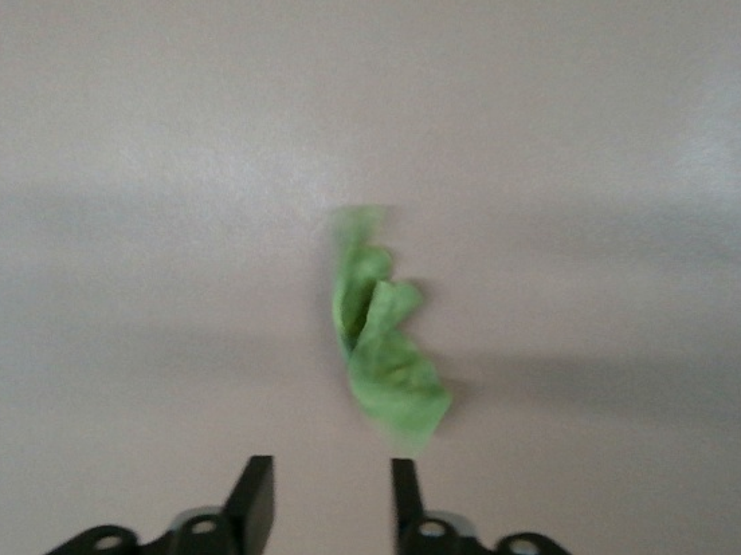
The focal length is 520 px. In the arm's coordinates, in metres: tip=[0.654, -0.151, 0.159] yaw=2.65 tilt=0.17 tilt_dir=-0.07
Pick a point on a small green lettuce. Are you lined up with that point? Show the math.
Small green lettuce: pixel (383, 342)
Where the gripper would land: (383, 372)
Error right in the image: about 0.002 m
Error up in the image: about 0.020 m
Image right, in the arm's axes = (cos(yaw), sin(yaw)) = (cos(2.65), sin(2.65)) = (-0.882, 0.472)
Image up, in the arm's axes = (-sin(yaw), cos(yaw)) = (-0.472, -0.882)
Move = error right * image right + error up * image up = 0.002 * (-0.882, 0.472) + 0.020 * (-0.472, -0.882) = (-0.011, -0.017) m
Goal = tip + move = (0.654, -0.151) + (-0.011, -0.017) = (0.643, -0.168) m
Length of the move = sqrt((-0.011)^2 + (-0.017)^2) = 0.02025 m
Lined up (within 0.02 m)? 0.02025 >= 0.02, so no
